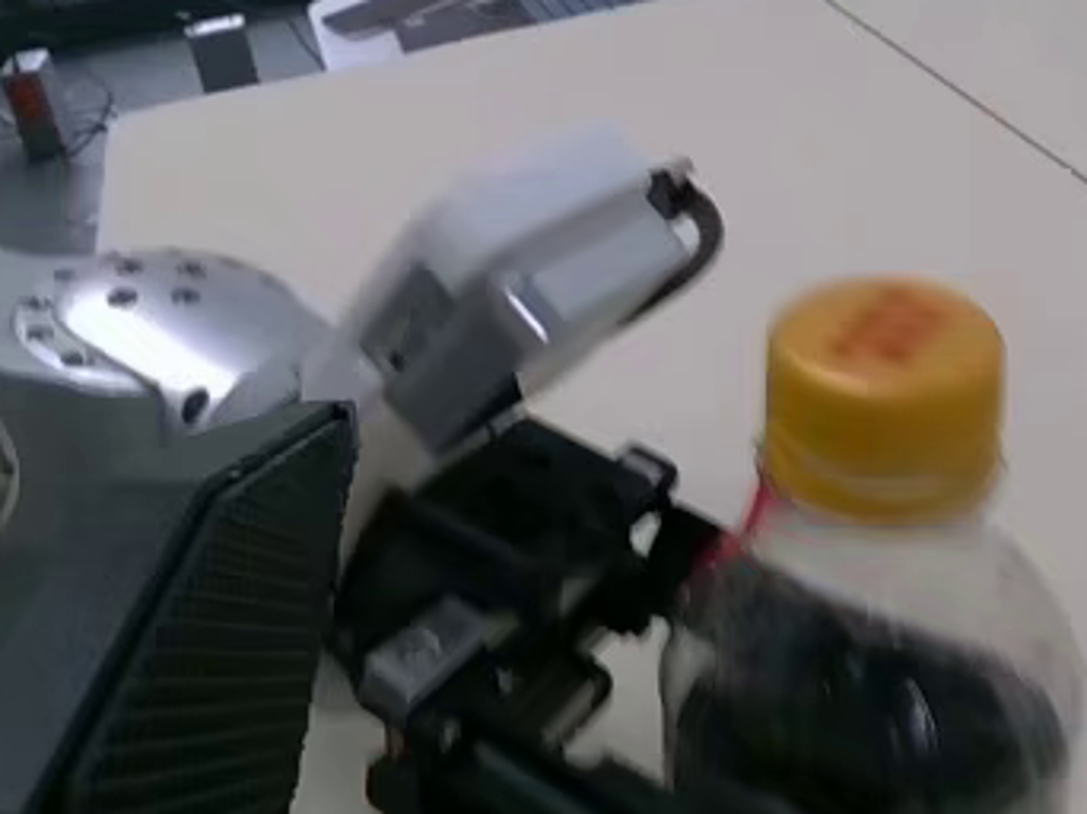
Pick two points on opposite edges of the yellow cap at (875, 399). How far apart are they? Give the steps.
True size ~ 3.0 cm
Opposite edges: (766, 395), (1001, 404)
Size in the image = sqrt((1001 - 766)**2 + (404 - 395)**2) = 235 px
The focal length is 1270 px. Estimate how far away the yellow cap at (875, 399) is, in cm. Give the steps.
Distance from the camera = focal length * true size / size in the image = 1270 * 3.0 / 235 = 16.2 cm
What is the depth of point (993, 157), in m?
0.562
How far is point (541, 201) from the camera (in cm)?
18.5
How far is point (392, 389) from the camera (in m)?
0.210
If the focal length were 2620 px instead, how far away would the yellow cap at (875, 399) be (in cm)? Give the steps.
Distance from the camera = focal length * true size / size in the image = 2620 * 3.0 / 235 = 33.4 cm
